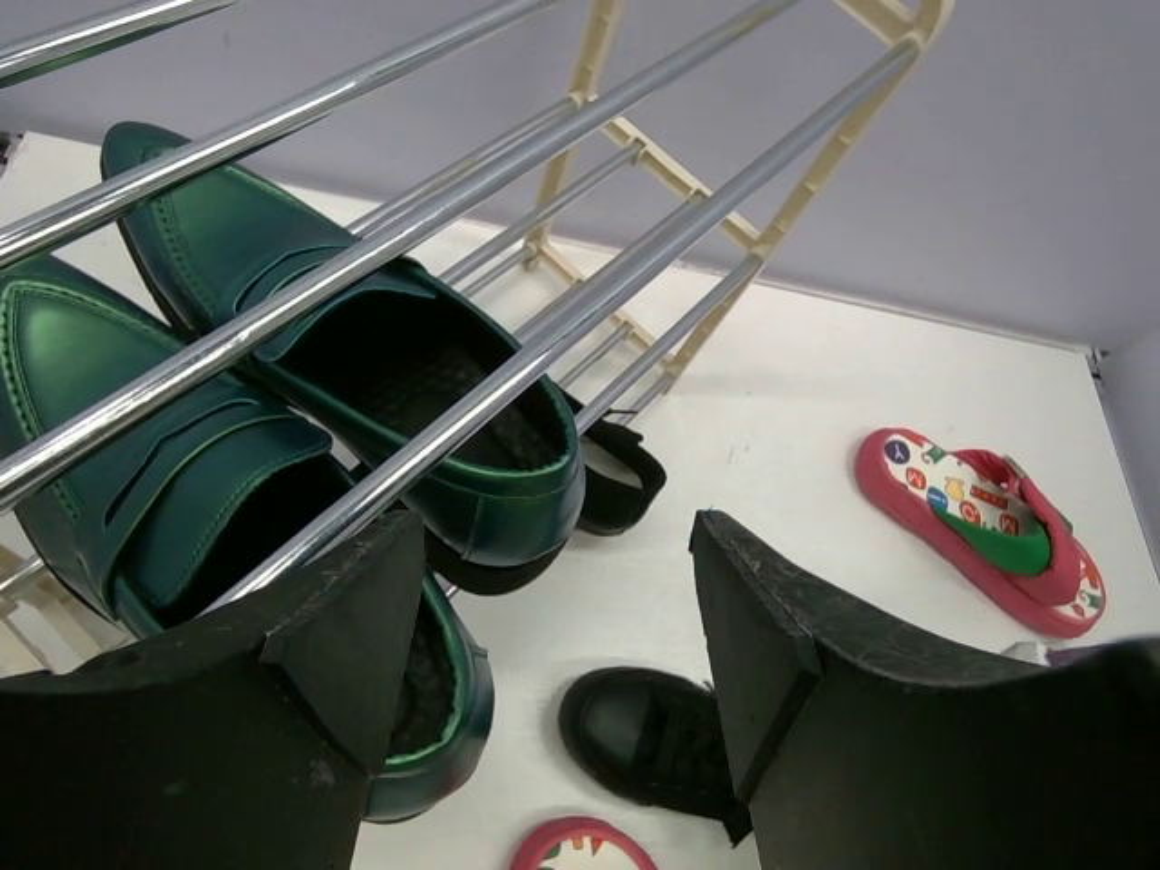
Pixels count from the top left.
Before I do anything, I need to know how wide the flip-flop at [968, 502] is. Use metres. 0.097 metres
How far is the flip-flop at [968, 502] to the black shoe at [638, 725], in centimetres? 37.8 centimetres
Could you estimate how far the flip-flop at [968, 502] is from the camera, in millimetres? 641 millimetres
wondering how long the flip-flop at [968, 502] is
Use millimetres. 254 millimetres
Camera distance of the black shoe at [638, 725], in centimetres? 47.7 centimetres
